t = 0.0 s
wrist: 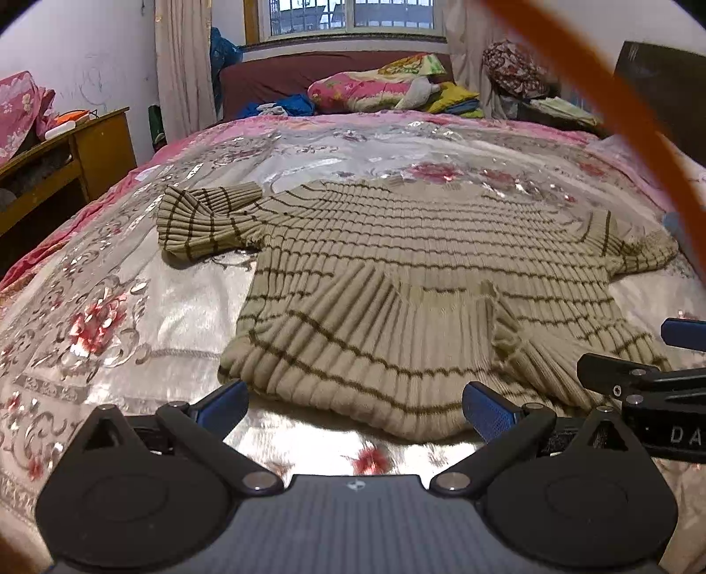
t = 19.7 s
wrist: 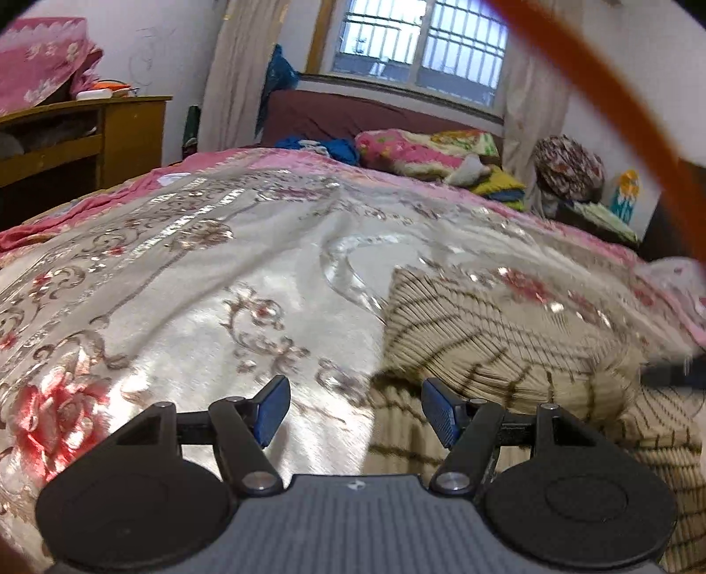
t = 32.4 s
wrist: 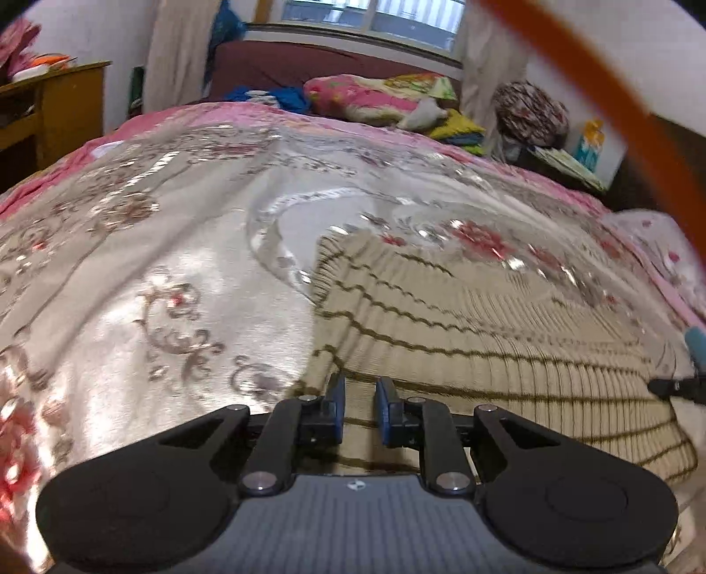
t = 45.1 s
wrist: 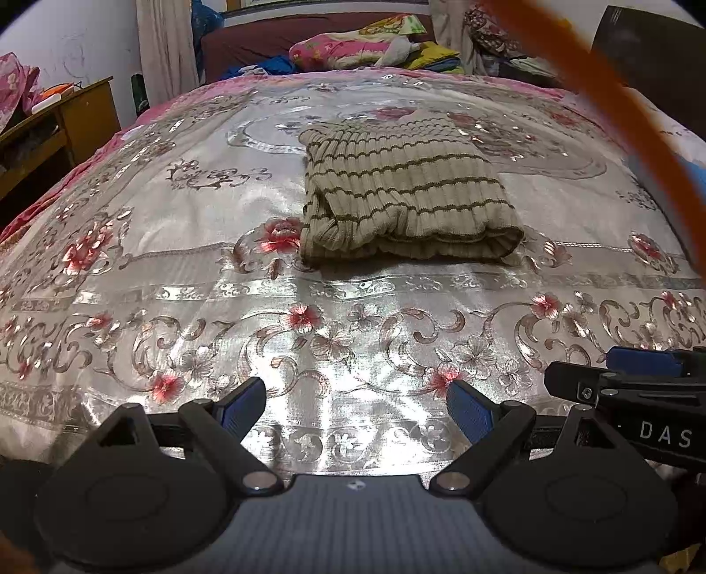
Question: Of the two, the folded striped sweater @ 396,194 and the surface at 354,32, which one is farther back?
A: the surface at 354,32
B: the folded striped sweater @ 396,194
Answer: A

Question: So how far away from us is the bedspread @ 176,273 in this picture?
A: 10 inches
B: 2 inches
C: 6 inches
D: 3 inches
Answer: A

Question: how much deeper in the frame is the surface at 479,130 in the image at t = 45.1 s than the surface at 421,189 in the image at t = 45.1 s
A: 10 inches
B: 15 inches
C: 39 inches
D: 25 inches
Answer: A

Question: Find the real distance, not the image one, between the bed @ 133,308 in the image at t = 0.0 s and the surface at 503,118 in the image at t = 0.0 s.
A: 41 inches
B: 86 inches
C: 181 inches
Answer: B

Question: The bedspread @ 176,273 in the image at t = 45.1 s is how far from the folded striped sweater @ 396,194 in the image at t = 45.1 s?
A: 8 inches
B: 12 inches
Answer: A

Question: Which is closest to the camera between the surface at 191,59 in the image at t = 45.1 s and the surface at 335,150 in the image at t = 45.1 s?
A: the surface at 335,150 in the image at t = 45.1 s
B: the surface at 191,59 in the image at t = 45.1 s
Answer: A

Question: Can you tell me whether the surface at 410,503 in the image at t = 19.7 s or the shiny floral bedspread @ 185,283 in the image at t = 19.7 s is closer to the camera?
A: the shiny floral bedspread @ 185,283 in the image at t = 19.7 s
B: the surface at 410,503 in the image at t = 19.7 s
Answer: B

